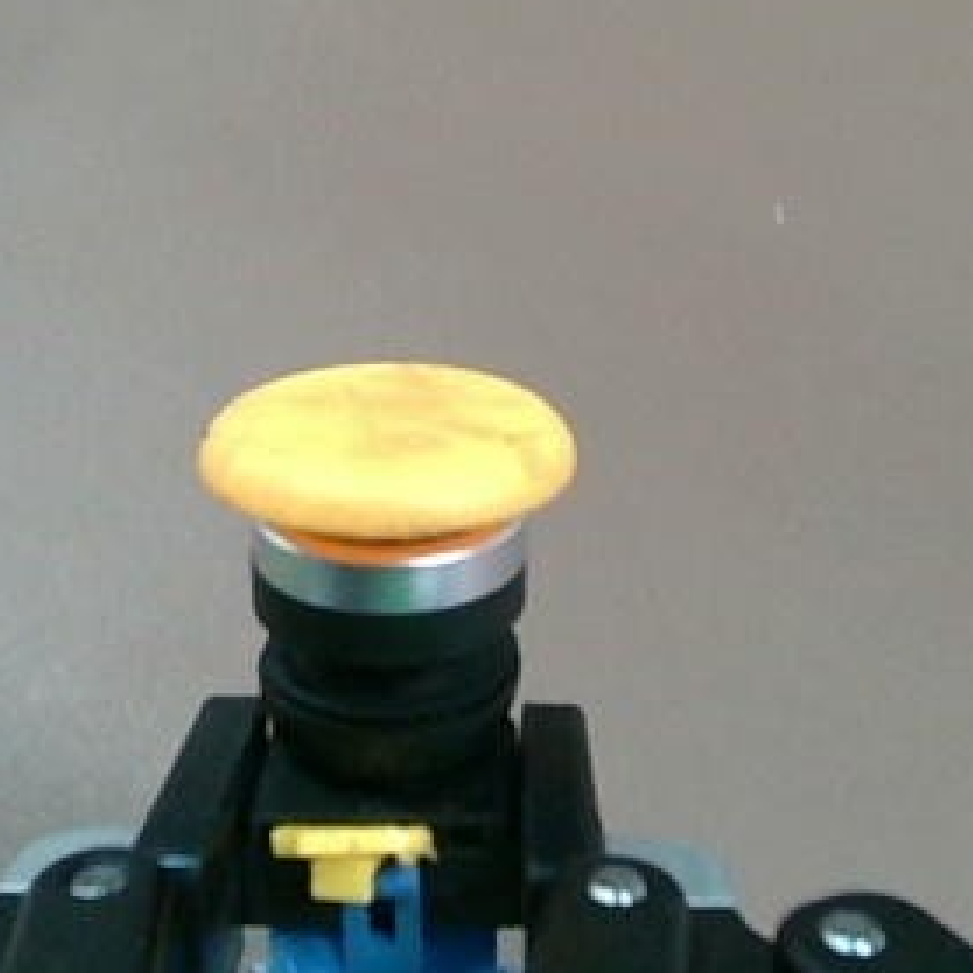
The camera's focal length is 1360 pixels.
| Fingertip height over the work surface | 0.093 metres. |
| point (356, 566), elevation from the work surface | 0.146 metres. |
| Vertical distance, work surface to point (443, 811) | 0.124 metres. |
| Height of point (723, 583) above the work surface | 0.000 metres. |
